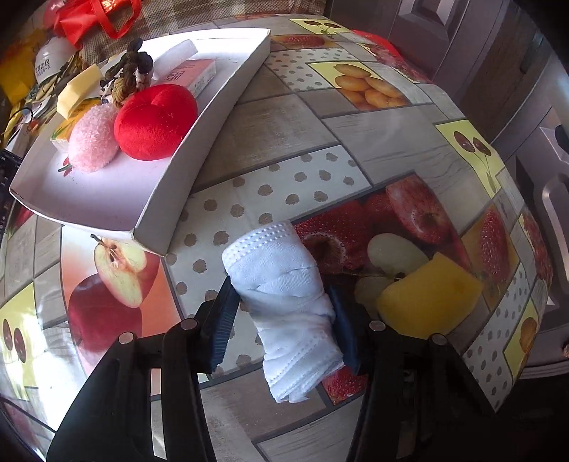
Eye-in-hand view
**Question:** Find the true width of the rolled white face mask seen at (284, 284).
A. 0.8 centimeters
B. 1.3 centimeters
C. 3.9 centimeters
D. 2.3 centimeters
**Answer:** C.

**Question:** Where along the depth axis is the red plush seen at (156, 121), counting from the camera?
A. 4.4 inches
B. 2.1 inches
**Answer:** A.

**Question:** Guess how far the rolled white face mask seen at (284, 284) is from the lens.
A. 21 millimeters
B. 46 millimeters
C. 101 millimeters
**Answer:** C.

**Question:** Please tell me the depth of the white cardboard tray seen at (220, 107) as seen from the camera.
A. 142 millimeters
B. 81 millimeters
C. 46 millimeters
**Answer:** A.

